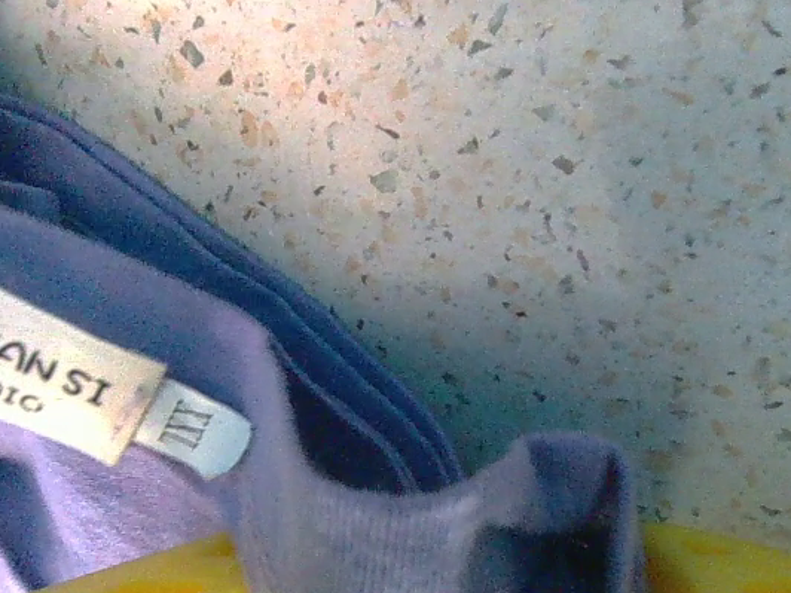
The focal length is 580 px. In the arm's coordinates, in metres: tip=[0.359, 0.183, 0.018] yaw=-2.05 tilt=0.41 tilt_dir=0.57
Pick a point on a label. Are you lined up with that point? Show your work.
Label: at (82, 391)
Where the gripper would land: (462, 546)
Offset right in the image ≈ -0.056 m
Offset up in the image ≈ 0.026 m
Image right, in the arm's axes = (cos(yaw), sin(yaw)) = (cos(-2.05), sin(-2.05)) = (-0.461, -0.887)
Image up, in the arm's axes = (-sin(yaw), cos(yaw)) = (0.887, -0.461)
Move = offset right · image right + offset up · image up = -0.056 · (-0.461, -0.887) + 0.026 · (0.887, -0.461) = (0.049, 0.038) m
New position = tip + move = (0.359, 0.183) + (0.049, 0.038) = (0.408, 0.221) m
Length of the move = √(0.049² + 0.038²) = 0.062 m
Lined up (within 0.02 m)? 0.062 ≥ 0.02, so no
